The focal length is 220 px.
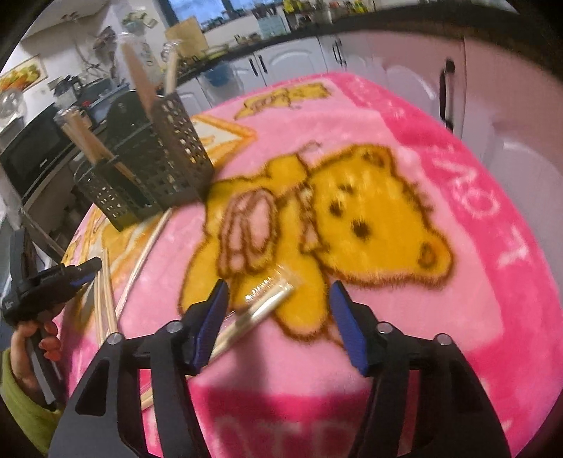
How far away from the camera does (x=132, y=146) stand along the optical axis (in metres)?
0.171

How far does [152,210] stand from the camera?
24.4cm

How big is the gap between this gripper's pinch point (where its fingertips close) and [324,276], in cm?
2.9

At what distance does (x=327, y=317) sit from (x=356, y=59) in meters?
0.812

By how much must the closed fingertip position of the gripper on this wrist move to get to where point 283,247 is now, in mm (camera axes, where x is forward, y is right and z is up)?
(27, 2, 25)

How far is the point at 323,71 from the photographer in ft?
3.479

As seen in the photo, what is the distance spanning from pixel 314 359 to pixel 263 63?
1455 millimetres

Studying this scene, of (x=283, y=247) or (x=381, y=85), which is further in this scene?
(x=381, y=85)

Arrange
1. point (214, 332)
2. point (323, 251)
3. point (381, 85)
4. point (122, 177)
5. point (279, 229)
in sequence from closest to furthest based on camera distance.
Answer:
point (214, 332), point (323, 251), point (279, 229), point (122, 177), point (381, 85)

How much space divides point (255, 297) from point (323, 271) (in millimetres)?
46

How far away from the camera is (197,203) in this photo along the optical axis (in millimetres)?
231

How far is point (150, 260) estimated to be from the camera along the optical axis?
0.643ft

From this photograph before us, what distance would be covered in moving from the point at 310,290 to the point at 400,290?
56 millimetres

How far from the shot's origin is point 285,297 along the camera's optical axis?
127 millimetres

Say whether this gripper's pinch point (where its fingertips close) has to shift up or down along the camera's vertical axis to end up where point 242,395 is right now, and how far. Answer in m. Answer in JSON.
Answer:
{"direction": "down", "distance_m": 0.057}

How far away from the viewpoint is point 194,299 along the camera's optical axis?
5.90 inches

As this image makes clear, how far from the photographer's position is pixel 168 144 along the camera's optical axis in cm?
17.8

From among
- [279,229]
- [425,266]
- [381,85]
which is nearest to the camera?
[425,266]

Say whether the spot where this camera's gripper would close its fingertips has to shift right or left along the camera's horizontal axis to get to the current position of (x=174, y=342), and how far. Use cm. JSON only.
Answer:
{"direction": "left", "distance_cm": 3.9}

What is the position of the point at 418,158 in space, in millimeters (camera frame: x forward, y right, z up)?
(167, 133, 70)

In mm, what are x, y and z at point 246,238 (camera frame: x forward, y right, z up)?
(173, -27, -6)

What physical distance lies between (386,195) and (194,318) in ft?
0.515

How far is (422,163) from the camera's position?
16.2cm

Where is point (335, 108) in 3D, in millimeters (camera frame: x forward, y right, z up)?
(287, 86, 189)

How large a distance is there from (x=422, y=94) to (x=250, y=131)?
1.096ft

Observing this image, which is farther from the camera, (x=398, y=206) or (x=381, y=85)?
(x=381, y=85)
